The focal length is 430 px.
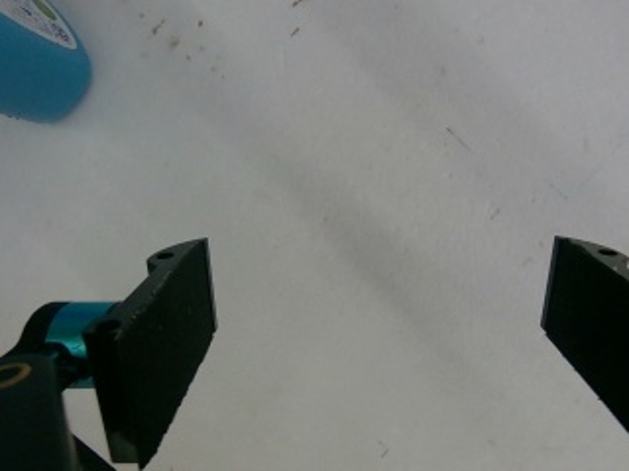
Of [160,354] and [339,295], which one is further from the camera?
[339,295]

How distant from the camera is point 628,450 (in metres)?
0.206

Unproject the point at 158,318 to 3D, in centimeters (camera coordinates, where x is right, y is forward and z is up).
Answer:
(-2.7, 7.7, -1.5)

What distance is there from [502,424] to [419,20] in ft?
0.657

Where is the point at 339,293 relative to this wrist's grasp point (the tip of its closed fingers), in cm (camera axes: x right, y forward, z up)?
(-0.2, 9.6, -2.2)

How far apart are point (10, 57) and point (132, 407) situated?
144mm

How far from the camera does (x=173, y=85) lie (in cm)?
20.5

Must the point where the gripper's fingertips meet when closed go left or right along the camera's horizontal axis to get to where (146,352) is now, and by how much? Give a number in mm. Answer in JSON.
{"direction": "left", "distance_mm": 42}

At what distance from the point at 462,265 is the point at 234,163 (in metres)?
0.120

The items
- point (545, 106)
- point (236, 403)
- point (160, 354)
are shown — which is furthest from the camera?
point (236, 403)

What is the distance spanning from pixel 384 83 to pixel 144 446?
0.176 metres

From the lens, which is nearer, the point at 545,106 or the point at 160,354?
the point at 160,354

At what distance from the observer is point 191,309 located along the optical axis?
0.093 m

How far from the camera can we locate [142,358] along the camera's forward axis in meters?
0.070

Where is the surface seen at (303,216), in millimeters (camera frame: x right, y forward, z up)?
(-5, 206, 9)

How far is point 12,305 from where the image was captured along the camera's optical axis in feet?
0.723

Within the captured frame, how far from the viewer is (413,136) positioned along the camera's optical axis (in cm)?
19.9

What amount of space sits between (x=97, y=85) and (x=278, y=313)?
5.49 inches

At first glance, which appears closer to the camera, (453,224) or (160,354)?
(160,354)

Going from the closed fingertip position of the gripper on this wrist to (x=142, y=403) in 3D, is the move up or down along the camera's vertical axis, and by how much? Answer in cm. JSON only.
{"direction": "down", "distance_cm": 2.0}

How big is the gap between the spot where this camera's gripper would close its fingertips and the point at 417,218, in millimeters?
98

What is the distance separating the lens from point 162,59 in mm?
204

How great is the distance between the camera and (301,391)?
214 millimetres

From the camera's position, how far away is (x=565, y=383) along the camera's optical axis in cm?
20.5

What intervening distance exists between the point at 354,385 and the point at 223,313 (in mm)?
75

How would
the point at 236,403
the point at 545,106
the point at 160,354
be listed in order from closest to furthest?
the point at 160,354, the point at 545,106, the point at 236,403

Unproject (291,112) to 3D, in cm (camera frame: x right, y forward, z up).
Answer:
(-1.0, 20.2, 5.8)
